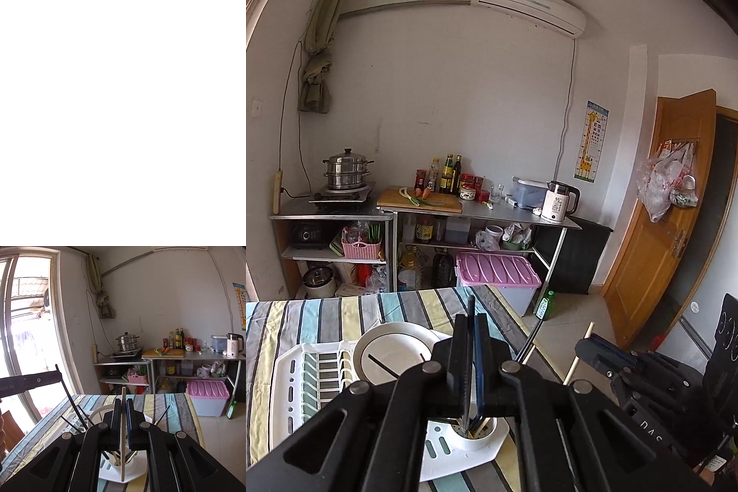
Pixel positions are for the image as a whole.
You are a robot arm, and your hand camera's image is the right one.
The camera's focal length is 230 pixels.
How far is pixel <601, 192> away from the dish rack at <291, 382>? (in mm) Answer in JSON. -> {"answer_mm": 2290}
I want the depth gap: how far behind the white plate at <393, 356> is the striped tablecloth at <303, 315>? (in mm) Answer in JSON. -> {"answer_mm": 63}
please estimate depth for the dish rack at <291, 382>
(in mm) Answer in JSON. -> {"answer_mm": 240}
